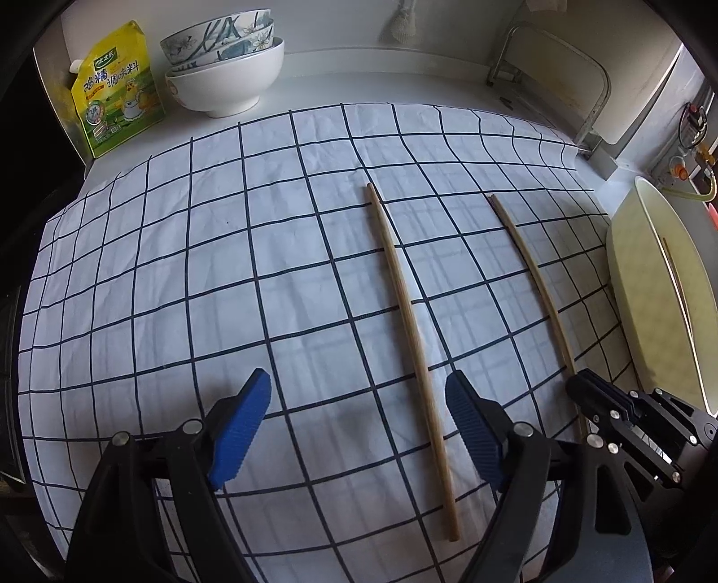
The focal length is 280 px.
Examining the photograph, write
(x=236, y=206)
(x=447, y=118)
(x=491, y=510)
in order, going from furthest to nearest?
(x=447, y=118) → (x=236, y=206) → (x=491, y=510)

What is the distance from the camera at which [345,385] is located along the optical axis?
0.137 metres

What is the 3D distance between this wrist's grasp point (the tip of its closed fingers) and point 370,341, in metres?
0.022

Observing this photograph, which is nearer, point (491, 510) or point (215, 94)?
point (491, 510)

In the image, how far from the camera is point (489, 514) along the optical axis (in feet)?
0.357

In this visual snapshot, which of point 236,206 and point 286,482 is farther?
point 236,206

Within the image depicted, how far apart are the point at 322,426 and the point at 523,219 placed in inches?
8.73

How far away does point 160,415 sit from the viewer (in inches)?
4.60

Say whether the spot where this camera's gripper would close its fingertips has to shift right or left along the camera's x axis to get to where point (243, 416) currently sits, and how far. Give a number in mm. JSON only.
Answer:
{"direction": "left", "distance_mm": 41}

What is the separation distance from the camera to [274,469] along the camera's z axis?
0.115 metres

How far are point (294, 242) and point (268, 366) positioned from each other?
0.257 ft

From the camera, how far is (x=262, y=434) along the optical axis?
0.399 feet

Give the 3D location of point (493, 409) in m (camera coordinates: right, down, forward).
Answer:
(0.047, 0.038, 0.082)

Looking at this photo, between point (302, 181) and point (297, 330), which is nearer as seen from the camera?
point (297, 330)

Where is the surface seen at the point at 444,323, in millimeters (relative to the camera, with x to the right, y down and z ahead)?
(50, 13, 155)

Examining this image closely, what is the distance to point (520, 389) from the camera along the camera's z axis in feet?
0.467

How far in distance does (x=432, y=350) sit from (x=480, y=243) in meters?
0.091

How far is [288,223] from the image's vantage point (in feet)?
0.568

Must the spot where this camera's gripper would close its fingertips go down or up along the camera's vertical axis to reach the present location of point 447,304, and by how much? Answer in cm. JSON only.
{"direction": "up", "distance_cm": 3.2}

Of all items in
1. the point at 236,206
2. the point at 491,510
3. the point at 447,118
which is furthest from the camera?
the point at 447,118

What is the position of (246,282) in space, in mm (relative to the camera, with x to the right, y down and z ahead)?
(-67, -11, 154)

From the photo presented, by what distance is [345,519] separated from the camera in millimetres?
107

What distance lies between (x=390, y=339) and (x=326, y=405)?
0.162ft

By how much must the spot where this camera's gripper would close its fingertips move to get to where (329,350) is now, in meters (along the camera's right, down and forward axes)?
(-0.015, -0.008, 0.013)

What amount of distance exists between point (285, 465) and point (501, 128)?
354mm

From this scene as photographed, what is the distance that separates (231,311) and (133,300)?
81mm

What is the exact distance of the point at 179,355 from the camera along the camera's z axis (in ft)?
0.434
